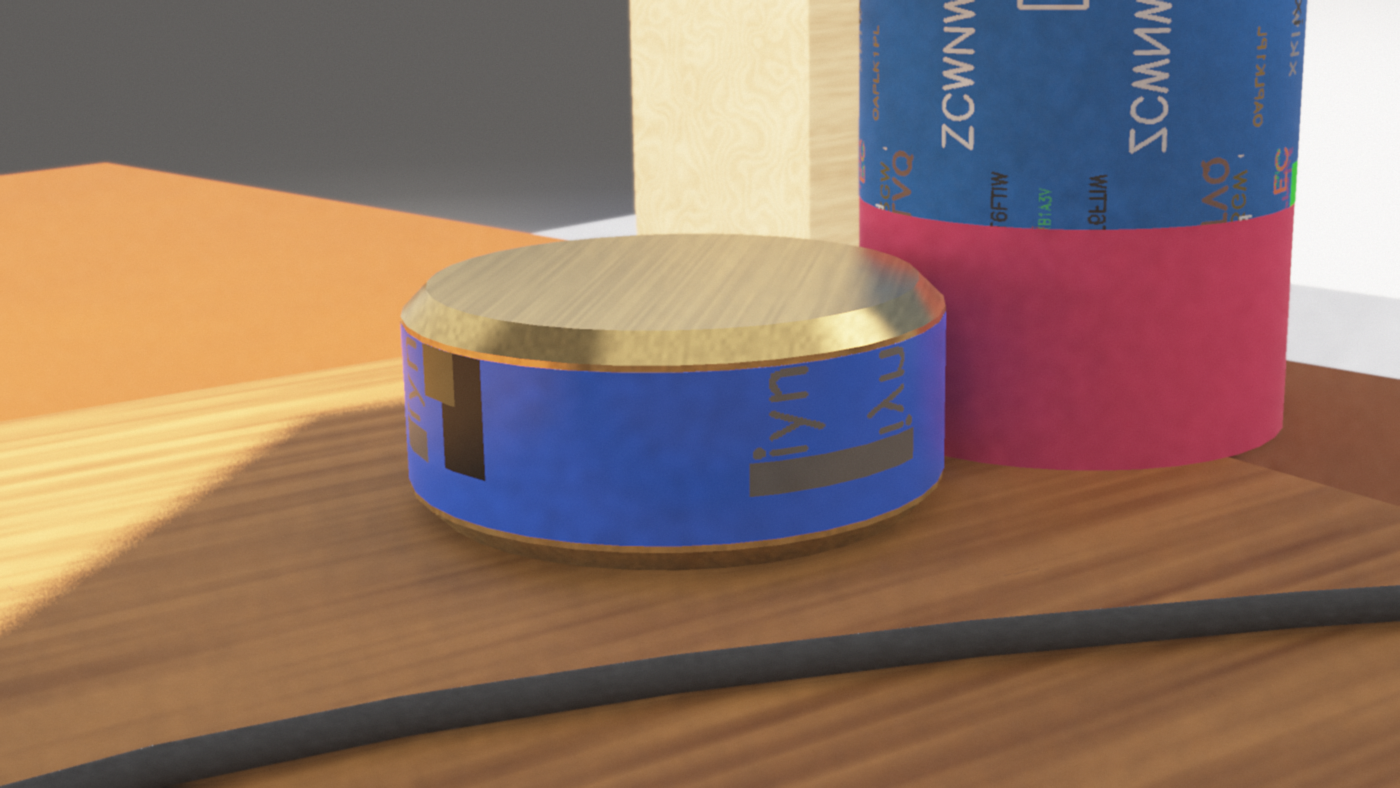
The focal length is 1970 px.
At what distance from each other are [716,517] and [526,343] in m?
0.036

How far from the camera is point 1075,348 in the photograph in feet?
1.047

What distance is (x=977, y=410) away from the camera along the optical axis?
1.075ft

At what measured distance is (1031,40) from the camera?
0.309m

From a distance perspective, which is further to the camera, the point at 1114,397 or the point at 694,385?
the point at 1114,397

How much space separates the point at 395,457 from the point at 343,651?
0.290ft

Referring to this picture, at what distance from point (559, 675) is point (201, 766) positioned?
42 mm

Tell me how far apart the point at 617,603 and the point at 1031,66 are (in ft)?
0.361

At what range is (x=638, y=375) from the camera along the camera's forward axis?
0.885 feet

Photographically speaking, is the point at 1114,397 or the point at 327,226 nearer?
the point at 1114,397

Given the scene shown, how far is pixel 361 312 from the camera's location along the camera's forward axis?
0.456 meters

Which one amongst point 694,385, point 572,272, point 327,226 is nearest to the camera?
point 694,385

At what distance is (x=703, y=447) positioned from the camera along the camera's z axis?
0.272 m

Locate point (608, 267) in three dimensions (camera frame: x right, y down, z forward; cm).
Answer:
(-1.5, -2.0, 31.7)

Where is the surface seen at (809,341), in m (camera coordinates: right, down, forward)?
(0.015, -0.007, 0.275)

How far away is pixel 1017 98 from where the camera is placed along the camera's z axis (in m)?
0.312

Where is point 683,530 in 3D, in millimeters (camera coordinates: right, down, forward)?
(-2, 19, 275)

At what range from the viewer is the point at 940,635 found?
244 millimetres

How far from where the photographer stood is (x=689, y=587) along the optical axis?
27.4 centimetres

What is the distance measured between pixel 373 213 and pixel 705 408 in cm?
34.2

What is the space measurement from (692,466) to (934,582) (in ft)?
0.123

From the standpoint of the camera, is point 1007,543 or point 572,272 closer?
point 1007,543

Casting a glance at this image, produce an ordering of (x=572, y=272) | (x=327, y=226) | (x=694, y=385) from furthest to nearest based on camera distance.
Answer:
(x=327, y=226), (x=572, y=272), (x=694, y=385)
